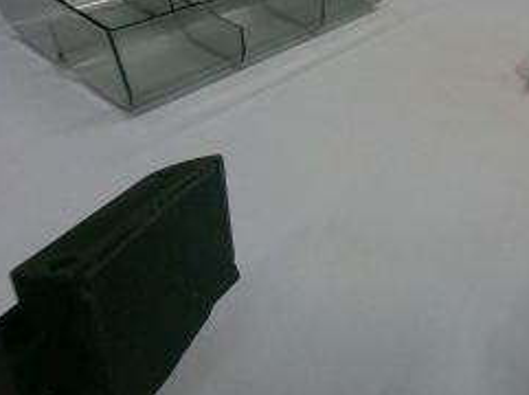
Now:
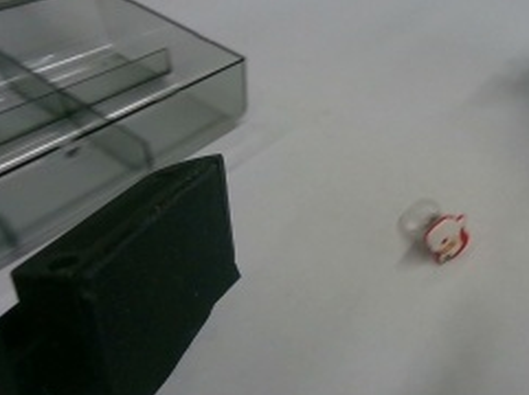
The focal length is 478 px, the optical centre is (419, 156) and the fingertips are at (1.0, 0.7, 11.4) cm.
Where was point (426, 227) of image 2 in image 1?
out of view
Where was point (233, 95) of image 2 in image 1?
out of view
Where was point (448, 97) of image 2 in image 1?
out of view
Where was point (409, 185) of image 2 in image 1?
[520, 49]
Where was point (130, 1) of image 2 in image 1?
out of view
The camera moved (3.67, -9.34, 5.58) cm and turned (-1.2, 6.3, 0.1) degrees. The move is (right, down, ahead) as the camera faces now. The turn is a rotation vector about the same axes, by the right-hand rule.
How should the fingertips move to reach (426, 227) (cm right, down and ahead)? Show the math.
Same point in image 1: out of view, so can't triangulate
Depth: about 24.3 cm
Right of the camera = (x - centre x) * depth / focal length = (426 - 419) * 24.3 / 478 = 0.4 cm
Down from the camera = (y - centre y) * depth / focal length = (227 - 156) * 24.3 / 478 = 3.6 cm
From the fingertips = (right, down, depth) - fingertips = (0.4, 3.6, 24.3) - (1.0, 0.7, 11.4) = (-0.6, 2.9, 12.9) cm
Between the fingers? no
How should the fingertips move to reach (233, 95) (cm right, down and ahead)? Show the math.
Same point in image 1: out of view, so can't triangulate
Depth: about 25.3 cm
Right of the camera = (x - centre x) * depth / focal length = (233 - 419) * 25.3 / 478 = -9.8 cm
Down from the camera = (y - centre y) * depth / focal length = (95 - 156) * 25.3 / 478 = -3.2 cm
From the fingertips = (right, down, depth) - fingertips = (-9.8, -3.2, 25.3) - (1.0, 0.7, 11.4) = (-10.8, -3.9, 13.9) cm
Between the fingers? no
